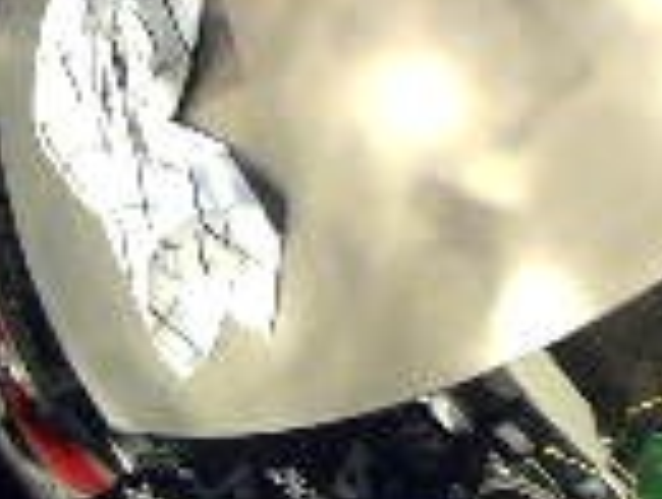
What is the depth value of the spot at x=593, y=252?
It's 217 millimeters away.
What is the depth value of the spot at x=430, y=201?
It's 258 millimeters away.
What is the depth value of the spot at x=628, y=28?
It's 157 millimeters away.
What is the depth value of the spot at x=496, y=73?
It's 211 millimeters away.
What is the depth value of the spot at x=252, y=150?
It's 320 millimeters away.
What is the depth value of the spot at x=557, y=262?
It's 231 millimeters away.
